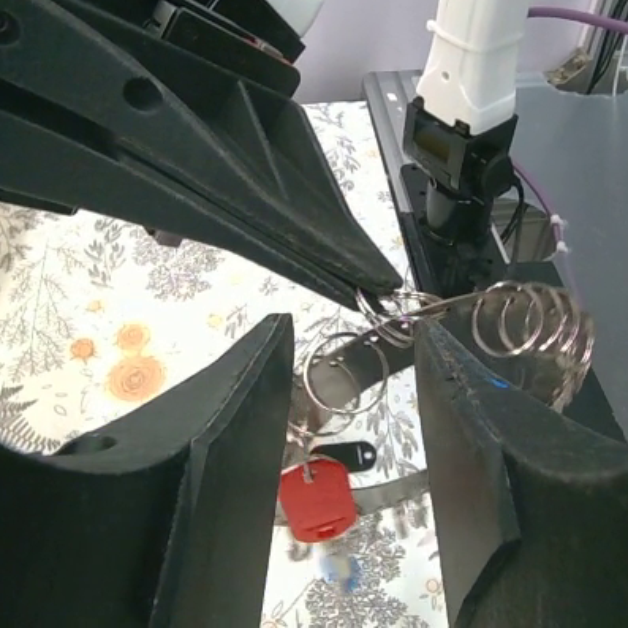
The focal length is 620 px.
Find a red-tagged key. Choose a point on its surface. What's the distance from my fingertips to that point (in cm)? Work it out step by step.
Where the fingertips would meet: at (352, 329), depth ≈ 14.9 cm
Red-tagged key: at (315, 494), depth ≈ 39.2 cm
Forward = object depth - fingertip depth = 39.2 - 14.9 = 24.3 cm
Right of the fingertips ≈ -2.5 cm
Down from the fingertips ≈ 13.4 cm
Distance = sqrt(forward^2 + right^2 + down^2) = sqrt(24.3^2 + (-2.5)^2 + 13.4^2) = 27.9 cm
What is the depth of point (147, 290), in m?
0.542
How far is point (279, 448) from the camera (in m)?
0.123
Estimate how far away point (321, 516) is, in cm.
38.4
